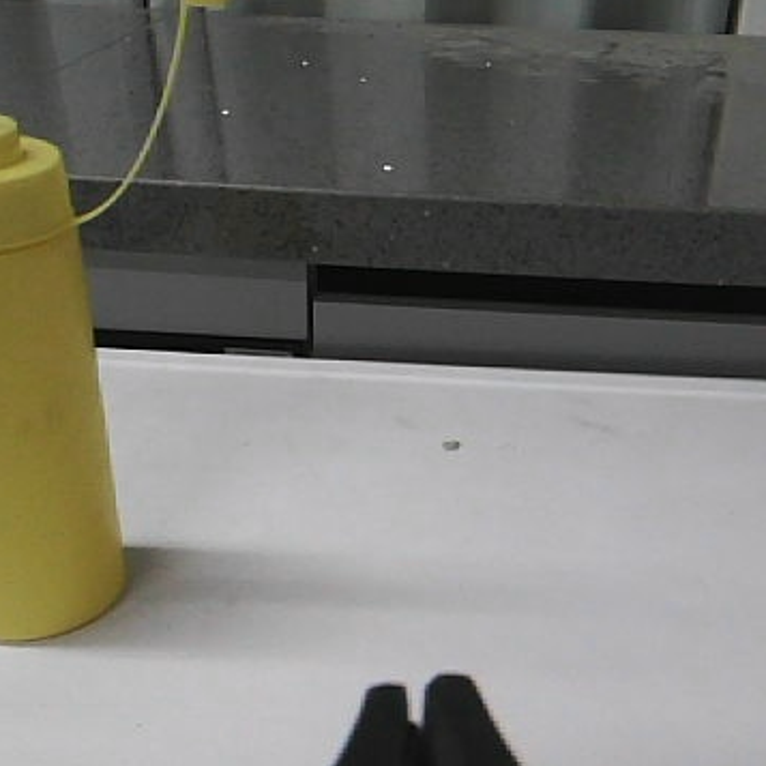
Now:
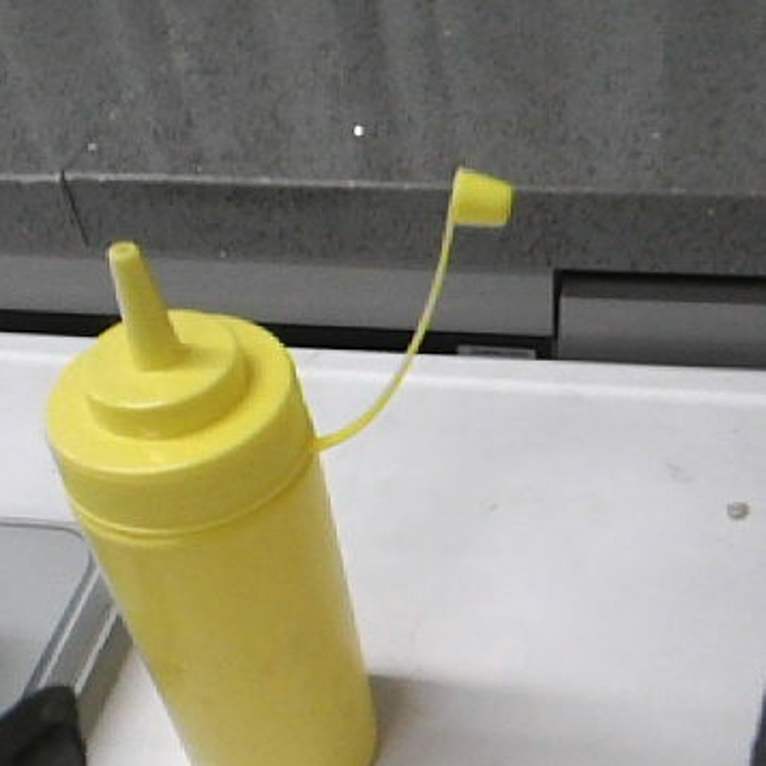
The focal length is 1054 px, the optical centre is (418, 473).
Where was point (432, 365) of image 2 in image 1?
[201, 359]
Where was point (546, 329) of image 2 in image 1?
[301, 333]
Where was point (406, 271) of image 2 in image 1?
[180, 272]
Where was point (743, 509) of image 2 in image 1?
[456, 444]
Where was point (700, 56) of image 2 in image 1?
[427, 134]
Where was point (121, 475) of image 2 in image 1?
out of view
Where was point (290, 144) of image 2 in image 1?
[80, 159]
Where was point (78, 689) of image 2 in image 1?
out of view
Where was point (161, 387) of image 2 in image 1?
out of view
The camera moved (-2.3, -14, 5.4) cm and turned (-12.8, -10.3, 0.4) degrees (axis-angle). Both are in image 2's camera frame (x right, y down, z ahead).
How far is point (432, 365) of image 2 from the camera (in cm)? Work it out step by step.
Match in image 1: (201, 359)
Lens distortion: small
With the camera's turn undone = (201, 359) rotated by (12.8, 10.3, -0.4) degrees = (387, 116)
Disparity in y = 116 - 365 = -249 px
Pixels from centre = 116 - 473 = -357 px
Depth = (focal length * move down - pixels from centre * move ahead) / disparity = (1054 * (-14) - (-357) * 5.4) / (-249) = (-14756 - (-1927.8)) / (-249) = -12828.2 / (-249) = 51.5 cm
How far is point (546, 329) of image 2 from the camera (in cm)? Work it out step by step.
Match in image 1: (301, 333)
Lens distortion: small
With the camera's turn undone = (301, 333) rotated by (12.8, 10.3, -0.4) degrees = (489, 82)
Disparity in y = 82 - 329 = -247 px
Pixels from centre = 82 - 473 = -391 px
Depth = (focal length * move down - pixels from centre * move ahead) / disparity = (1054 * (-14) - (-391) * 5.4) / (-247) = (-14756 - (-2111.4)) / (-247) = -12644.6 / (-247) = 51.2 cm
